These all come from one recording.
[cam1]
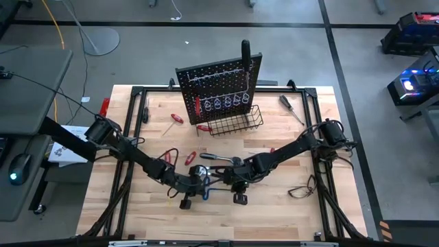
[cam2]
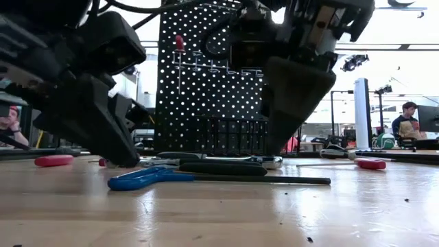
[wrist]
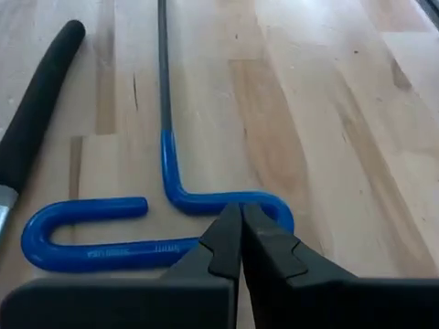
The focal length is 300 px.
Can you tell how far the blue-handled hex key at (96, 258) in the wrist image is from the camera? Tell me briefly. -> Around 10.7 centimeters.
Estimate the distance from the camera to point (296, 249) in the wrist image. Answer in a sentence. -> Its depth is about 7.0 centimeters.
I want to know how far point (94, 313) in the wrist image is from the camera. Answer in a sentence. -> It's about 3.5 centimeters away.
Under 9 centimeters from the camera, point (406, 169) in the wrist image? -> No
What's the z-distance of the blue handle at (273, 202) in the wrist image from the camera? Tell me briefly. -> Depth: 12.8 centimeters.
